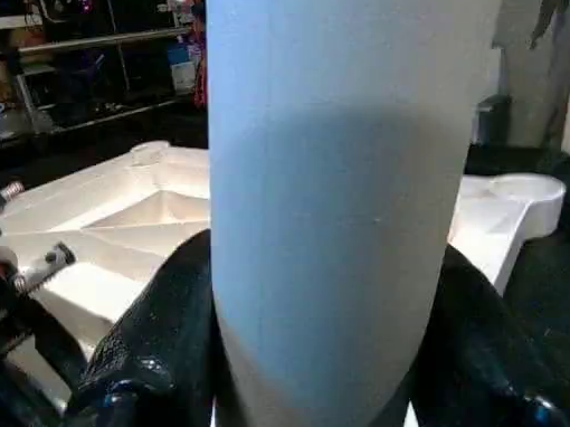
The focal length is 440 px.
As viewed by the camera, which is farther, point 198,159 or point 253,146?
point 198,159

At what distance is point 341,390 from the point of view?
0.065 metres

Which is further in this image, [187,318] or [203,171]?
[203,171]

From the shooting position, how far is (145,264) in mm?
334

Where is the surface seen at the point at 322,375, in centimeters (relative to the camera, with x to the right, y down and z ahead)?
(0.5, 2.3, 6.4)

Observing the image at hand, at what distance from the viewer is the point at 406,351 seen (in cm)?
6.7

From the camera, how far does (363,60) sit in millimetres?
48

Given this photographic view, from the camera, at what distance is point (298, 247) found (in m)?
0.056

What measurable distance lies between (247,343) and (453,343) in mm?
30

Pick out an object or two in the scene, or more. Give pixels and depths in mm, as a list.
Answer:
- tube (352, 200): 53 mm

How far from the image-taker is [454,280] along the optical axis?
74mm

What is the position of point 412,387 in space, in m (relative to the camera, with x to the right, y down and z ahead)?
(0.021, 0.029, 0.074)

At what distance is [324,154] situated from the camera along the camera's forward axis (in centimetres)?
5.1

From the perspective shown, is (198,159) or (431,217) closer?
(431,217)

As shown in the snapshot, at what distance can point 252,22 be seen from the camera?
0.050 meters

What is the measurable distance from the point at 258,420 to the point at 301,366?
15 mm

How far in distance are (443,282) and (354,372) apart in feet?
0.072

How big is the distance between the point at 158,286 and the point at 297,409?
0.094ft
